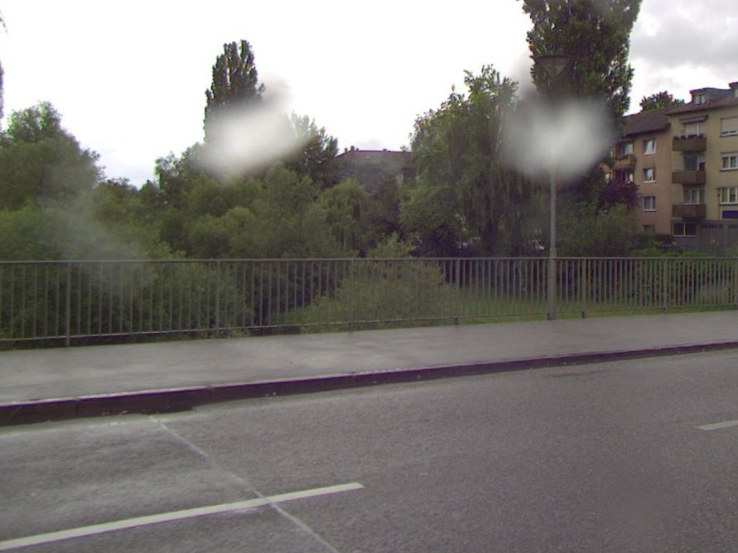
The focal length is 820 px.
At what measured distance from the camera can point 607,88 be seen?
60.3m

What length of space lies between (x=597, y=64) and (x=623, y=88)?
2.84m

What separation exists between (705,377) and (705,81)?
6955 cm

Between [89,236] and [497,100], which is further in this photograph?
[497,100]

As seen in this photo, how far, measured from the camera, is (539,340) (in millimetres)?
10440

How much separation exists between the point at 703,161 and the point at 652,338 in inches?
2567

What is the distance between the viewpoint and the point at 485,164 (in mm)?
61064

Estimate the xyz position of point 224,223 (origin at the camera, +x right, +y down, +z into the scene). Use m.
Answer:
(-11.02, -3.95, 63.54)

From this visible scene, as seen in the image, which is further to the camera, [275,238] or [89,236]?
[275,238]

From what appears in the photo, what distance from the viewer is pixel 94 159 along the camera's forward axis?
72.3 metres

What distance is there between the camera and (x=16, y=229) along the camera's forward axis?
3123cm

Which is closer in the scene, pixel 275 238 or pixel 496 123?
pixel 275 238

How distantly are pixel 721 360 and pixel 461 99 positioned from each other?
61242 millimetres

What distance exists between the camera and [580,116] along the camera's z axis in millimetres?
60103

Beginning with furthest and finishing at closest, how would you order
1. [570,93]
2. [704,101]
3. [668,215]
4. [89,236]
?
[668,215]
[704,101]
[570,93]
[89,236]

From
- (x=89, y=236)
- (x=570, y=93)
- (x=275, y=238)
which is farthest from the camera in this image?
(x=570, y=93)

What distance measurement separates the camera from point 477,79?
73014 millimetres

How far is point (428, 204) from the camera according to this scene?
73.3m

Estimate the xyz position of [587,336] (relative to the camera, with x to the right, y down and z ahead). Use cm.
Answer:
(296, 77, 1093)

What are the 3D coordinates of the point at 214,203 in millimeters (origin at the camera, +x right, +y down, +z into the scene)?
(-13267, -6235, 71539)

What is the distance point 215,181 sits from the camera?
7207 centimetres

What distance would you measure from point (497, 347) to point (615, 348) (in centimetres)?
158

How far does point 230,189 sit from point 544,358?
65.1 meters
